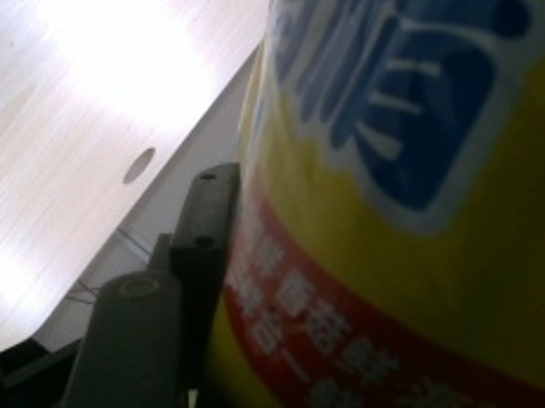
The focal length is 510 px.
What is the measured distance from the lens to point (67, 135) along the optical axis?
1.024ft

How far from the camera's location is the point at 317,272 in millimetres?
61

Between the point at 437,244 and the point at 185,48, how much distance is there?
34.2cm

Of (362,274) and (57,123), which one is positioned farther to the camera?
(57,123)

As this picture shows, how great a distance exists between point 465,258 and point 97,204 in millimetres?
398

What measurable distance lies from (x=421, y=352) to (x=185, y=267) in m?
0.047

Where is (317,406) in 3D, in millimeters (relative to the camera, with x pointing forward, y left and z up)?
(64, -5, -25)

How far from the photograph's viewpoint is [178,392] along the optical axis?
0.064 metres

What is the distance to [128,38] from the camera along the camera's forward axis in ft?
0.979

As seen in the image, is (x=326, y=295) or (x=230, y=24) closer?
(x=326, y=295)

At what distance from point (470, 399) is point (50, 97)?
0.896 feet

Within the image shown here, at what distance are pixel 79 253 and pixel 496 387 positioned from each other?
1.430 ft

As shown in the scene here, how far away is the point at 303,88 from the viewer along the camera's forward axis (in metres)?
0.063

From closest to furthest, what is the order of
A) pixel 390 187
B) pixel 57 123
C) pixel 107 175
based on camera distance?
pixel 390 187 < pixel 57 123 < pixel 107 175

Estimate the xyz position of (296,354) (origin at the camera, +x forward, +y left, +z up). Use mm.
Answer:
(64, -3, -18)

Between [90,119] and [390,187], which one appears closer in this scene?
[390,187]

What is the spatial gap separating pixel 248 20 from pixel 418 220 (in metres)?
0.404

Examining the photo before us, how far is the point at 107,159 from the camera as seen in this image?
377mm

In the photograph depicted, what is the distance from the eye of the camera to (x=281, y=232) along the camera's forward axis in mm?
65

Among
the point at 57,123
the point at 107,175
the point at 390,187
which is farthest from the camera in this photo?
the point at 107,175

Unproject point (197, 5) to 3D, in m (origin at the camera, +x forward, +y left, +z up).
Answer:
(0.338, 0.051, 0.134)

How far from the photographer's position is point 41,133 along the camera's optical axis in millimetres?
288

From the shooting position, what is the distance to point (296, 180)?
6.3cm
